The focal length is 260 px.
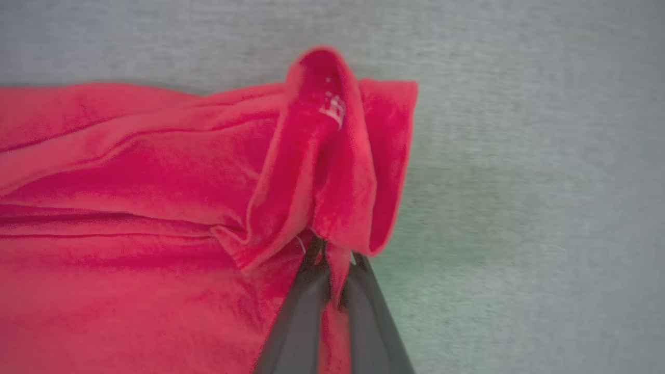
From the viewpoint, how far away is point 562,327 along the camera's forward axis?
0.440ft

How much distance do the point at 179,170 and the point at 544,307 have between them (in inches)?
7.47

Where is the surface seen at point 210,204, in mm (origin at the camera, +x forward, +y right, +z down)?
(107, -50, 7)

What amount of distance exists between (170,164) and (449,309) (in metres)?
0.144

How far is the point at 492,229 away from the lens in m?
0.125

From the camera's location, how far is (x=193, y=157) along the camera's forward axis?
0.104m

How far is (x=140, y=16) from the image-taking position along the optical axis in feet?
0.341

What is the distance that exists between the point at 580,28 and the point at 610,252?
119mm

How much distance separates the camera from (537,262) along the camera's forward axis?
0.129 m

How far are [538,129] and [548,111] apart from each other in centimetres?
1.1

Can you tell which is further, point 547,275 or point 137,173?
point 547,275

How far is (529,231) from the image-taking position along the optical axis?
12.8 centimetres

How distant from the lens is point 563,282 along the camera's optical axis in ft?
0.432

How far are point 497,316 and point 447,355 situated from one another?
0.108ft

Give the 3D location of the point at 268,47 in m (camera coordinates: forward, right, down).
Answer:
(0.109, -0.026, -0.059)

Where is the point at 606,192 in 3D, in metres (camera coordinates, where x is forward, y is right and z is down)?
(0.130, 0.144, 0.003)

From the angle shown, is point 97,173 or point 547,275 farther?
point 547,275

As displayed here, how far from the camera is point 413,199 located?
12.0cm

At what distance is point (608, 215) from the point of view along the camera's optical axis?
0.131m

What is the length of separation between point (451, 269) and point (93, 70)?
183 mm
